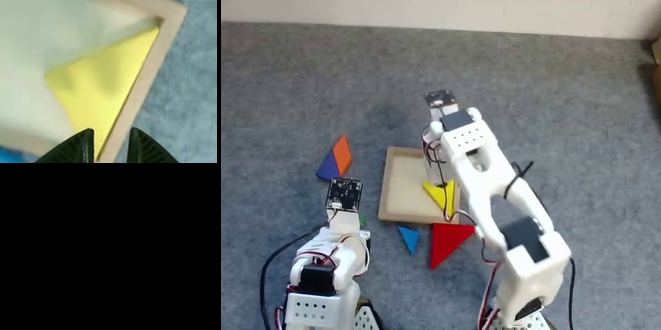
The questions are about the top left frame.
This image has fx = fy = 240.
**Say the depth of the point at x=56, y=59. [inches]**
It's 5.6 inches away.

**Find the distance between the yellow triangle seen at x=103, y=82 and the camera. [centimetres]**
About 13.9 centimetres from the camera.

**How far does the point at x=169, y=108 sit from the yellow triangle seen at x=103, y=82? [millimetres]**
It comes to 48 millimetres.

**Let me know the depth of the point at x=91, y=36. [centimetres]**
Roughly 13.5 centimetres.

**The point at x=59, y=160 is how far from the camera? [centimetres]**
Somewhere near 9.6 centimetres.

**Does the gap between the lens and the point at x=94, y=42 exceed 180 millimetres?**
No.

